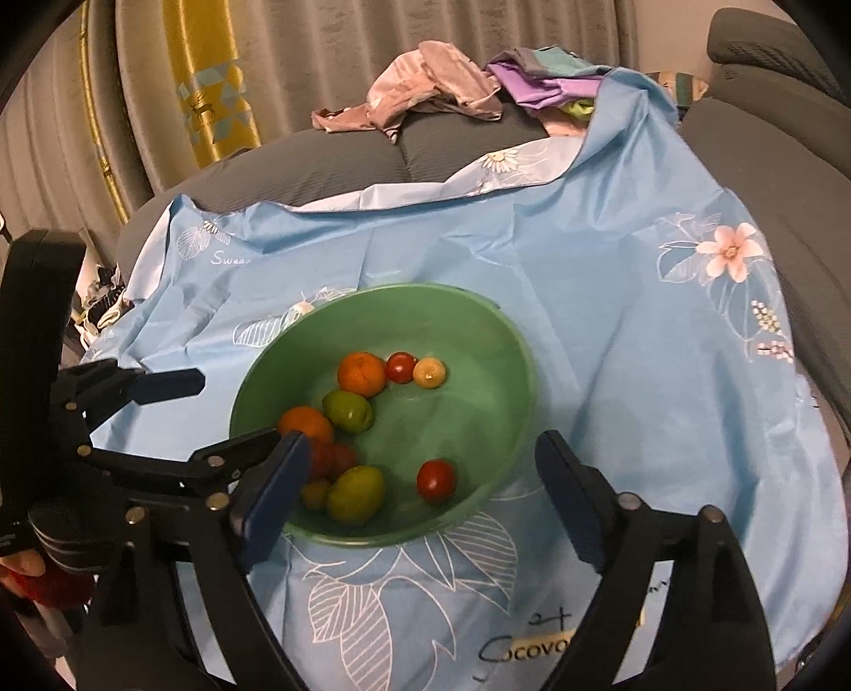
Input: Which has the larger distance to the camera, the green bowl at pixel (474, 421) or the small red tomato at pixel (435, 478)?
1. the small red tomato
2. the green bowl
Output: 2.
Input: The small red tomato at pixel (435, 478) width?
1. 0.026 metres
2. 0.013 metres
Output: 1.
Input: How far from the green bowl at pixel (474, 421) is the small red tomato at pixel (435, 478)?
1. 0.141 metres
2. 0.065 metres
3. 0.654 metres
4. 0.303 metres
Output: 2.
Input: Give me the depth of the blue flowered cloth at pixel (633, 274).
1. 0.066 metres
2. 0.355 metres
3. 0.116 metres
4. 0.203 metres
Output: 2.
